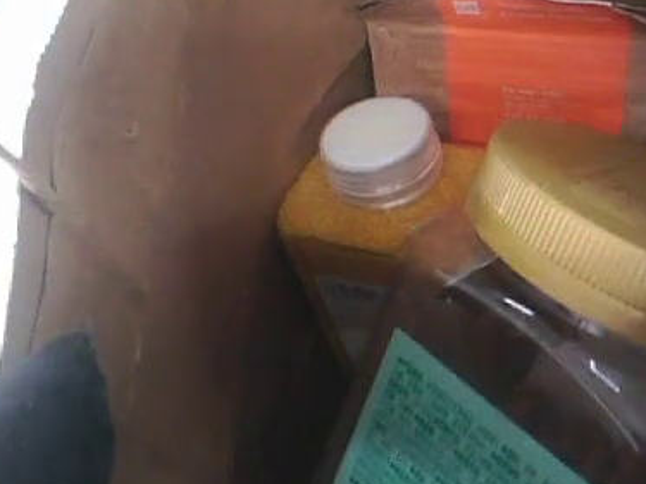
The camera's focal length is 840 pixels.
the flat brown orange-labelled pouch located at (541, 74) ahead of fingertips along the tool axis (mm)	203
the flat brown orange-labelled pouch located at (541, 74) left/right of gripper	right
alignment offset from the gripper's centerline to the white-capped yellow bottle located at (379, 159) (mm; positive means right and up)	-18, -31
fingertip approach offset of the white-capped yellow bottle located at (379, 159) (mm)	180
